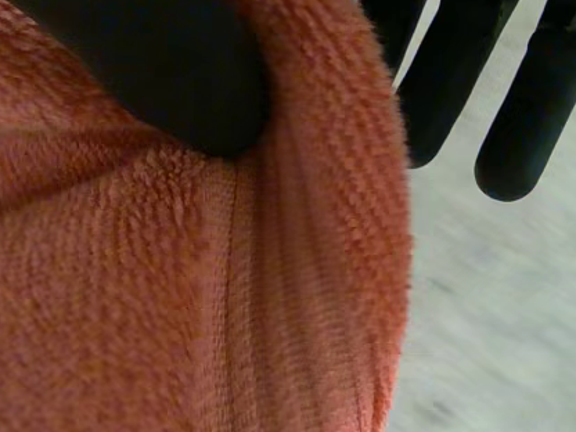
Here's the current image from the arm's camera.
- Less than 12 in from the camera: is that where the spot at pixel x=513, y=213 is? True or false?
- false
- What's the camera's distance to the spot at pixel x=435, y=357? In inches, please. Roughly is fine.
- roughly 21 in
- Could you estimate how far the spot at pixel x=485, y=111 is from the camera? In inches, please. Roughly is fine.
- roughly 21 in
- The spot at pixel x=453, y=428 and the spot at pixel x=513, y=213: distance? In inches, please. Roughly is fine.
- roughly 9 in
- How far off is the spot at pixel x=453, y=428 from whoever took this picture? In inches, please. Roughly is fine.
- roughly 21 in
